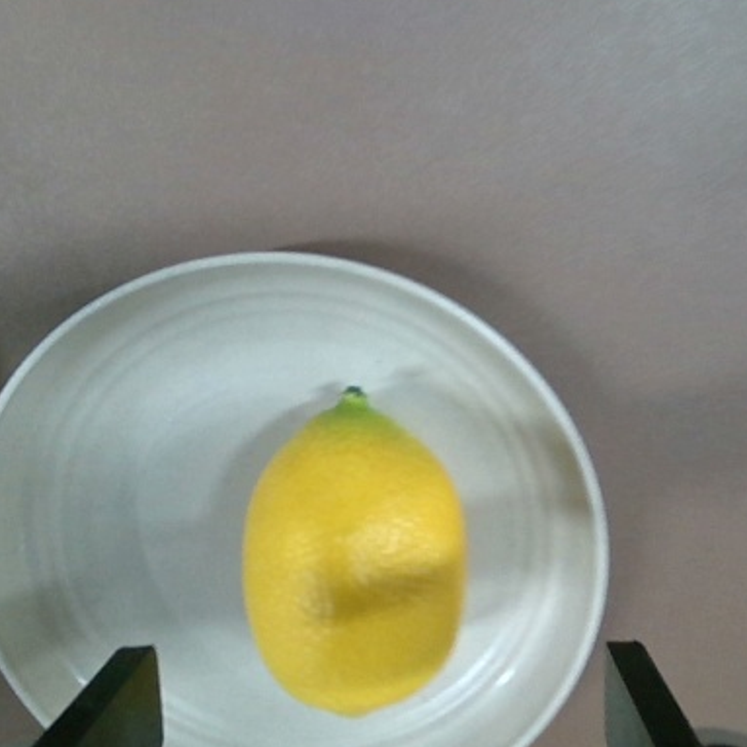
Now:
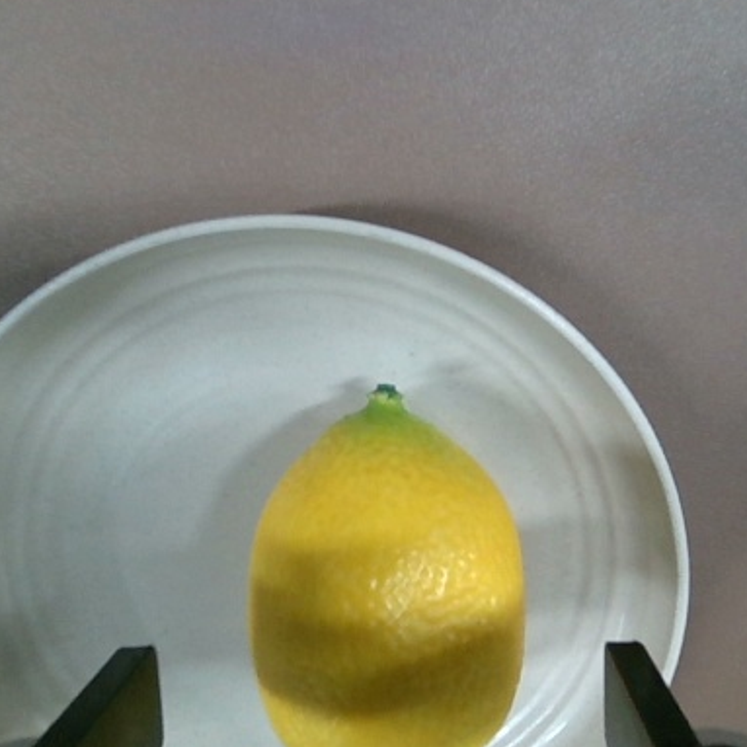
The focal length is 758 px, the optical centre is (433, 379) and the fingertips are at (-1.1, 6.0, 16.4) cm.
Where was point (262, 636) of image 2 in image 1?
[254, 589]
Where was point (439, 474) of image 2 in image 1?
[393, 456]
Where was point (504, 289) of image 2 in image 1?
[448, 311]
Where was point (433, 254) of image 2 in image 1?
[389, 283]
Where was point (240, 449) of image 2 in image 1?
[238, 441]
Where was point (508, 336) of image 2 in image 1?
[455, 347]
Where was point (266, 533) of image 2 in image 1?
[256, 505]
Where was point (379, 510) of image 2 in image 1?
[343, 483]
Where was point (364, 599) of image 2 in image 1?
[331, 552]
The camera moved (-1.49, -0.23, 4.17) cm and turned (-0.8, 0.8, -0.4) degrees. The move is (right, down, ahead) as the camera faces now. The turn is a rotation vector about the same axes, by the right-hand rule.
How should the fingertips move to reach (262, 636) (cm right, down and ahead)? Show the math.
Same point in image 1: (254, 589)
Lens distortion: small
Corrected for the turn = (254, 589) rotated by (0.8, -0.8, 0.4) degrees = (242, 577)
Parallax in y = 577 - 636 = -59 px
Pixels from centre = 577 - 379 = 198 px
Depth = (focal length × move down - pixels from centre × move ahead) / parallax = (758 × (-0.23) - 198 × 4.17) / (-59) = (-174.34 - 825.66) / (-59) = -1000 / (-59) = 16.9 cm
Right of the camera = (x - centre x) × depth / focal length = (262 - 433) × 16.9 / 758 = -3.8 cm
Down from the camera = (y - centre y) × depth / focal length = (636 - 379) × 16.9 / 758 = 5.7 cm
From the fingertips = (right, down, depth) - fingertips = (-3.8, 5.7, 16.9) - (-1.1, 6.0, 16.4) = (-2.7, -0.3, 0.5) cm
Would the fingertips close on that exact spot? maybe
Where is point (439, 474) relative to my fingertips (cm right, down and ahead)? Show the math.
Same point in image 1: (393, 456)
Lens distortion: small
Corrected for the turn = (393, 456) rotated by (0.8, -0.8, 0.4) degrees = (382, 445)
Parallax in x = 382 - 439 = -57 px
Pixels from centre = 382 - 433 = -51 px
Depth = (focal length × move right - pixels from centre × move ahead) / parallax = (758 × (-1.49) - (-51) × 4.17) / (-57) = (-1129.42 - (-212.67)) / (-57) = -916.75 / (-57) = 16.1 cm
Right of the camera = (x - centre x) × depth / focal length = (439 - 433) × 16.1 / 758 = 0.1 cm
Down from the camera = (y - centre y) × depth / focal length = (474 - 379) × 16.1 / 758 = 2.0 cm
From the fingertips = (right, down, depth) - fingertips = (0.1, 2.0, 16.1) - (-1.1, 6.0, 16.4) = (1.2, -4.0, -0.3) cm
Would the fingertips close on that exact spot? no
